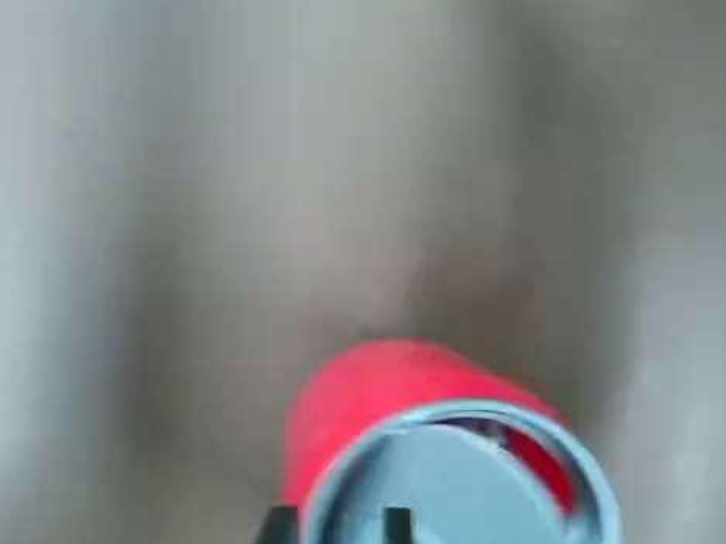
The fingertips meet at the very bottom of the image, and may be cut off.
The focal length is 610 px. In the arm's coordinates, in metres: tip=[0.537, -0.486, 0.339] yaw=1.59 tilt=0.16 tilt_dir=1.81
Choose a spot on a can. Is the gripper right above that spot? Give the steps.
Can: pixel (390, 396)
Going straight down, the gripper lands at: (307, 368)
Offset right in the image ≈ 0.041 m
Offset up in the image ≈ 0.005 m (measured parallel to the ground, though from here the point appears below the landing spot)
Image right, in the arm's axes = (cos(yaw), sin(yaw)) = (cos(1.59), sin(1.59)) = (-0.019, 1.000)
Image up, in the arm's axes = (-sin(yaw), cos(yaw)) = (-1.000, -0.019)
Move = offset right × image right + offset up × image up = 0.041 × (-0.019, 1.000) + 0.005 × (-1.000, -0.019) = (-0.006, 0.041) m
Target = tip + move = (0.537, -0.486) + (-0.006, 0.041) = (0.531, -0.445) m
Length of the move = √((-0.006)² + 0.041²) = 0.041 m
Lined up (within 0.02 m)? 0.041 ≥ 0.02, so no
